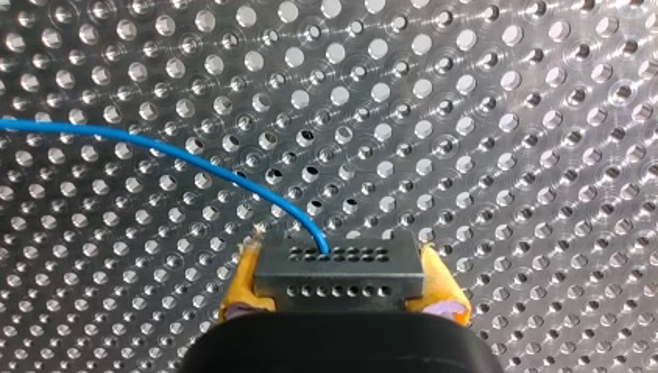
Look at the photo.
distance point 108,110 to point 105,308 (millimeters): 133
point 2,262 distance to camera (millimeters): 297
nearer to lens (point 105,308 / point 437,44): point 437,44
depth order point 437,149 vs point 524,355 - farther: point 524,355
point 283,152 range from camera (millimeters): 248
